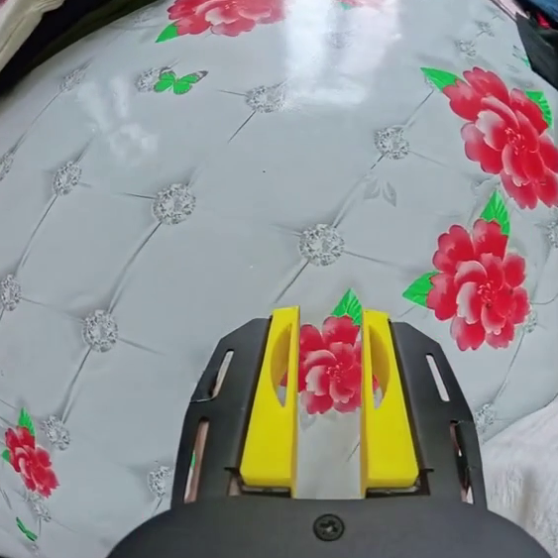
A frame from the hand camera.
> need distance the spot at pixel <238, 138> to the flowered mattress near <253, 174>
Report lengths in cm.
3.2
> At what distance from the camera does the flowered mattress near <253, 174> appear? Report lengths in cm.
18.7
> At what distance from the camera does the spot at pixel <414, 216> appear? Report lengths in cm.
18.7
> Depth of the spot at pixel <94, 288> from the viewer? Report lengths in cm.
17.9
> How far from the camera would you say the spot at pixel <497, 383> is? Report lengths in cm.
17.6
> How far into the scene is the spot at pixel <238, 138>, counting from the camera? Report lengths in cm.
18.9
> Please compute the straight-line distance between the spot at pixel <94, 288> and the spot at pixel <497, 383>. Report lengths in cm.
32.6
